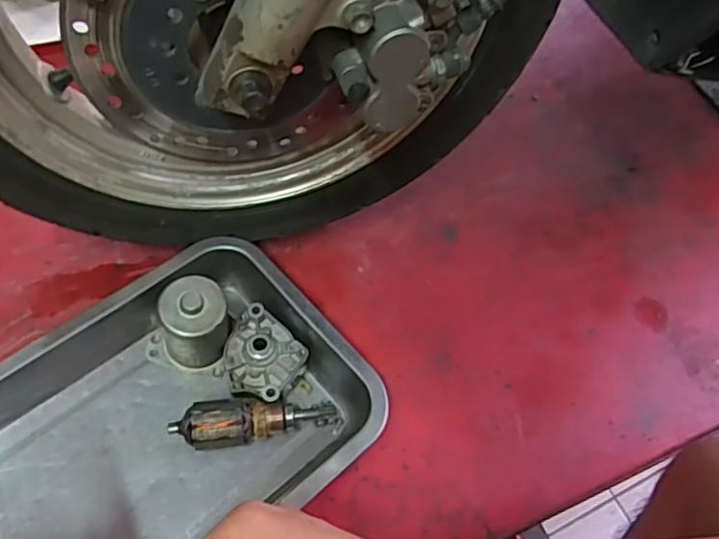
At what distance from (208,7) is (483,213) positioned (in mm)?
351

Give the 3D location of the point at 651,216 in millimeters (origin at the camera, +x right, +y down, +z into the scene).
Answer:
(287, -52, 619)

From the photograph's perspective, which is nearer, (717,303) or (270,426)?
(270,426)

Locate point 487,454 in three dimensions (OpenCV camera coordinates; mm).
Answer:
(100, 144, 488)

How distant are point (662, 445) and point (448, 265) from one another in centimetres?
22.9

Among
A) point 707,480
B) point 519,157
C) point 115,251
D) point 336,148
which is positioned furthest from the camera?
point 519,157

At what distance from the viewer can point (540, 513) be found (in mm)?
472

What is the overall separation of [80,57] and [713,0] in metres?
0.365

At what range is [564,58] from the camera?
28.70 inches

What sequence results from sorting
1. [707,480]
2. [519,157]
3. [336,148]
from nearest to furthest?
[707,480]
[336,148]
[519,157]

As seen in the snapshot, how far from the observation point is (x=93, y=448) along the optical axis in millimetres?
448

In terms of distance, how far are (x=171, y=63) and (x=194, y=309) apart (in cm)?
17.0

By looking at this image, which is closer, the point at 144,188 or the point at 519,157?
the point at 144,188

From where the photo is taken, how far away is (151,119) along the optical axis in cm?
37.7

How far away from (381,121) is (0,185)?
0.261 m

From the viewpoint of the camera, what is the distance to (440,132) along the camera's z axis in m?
0.475

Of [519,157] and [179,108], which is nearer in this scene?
[179,108]

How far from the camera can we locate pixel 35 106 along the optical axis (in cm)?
39.4

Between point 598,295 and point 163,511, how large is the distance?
1.337 ft

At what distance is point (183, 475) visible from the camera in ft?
1.466

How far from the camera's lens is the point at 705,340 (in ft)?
1.850

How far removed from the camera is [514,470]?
0.484 m

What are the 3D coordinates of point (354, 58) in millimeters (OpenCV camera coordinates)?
(-3, -115, 336)
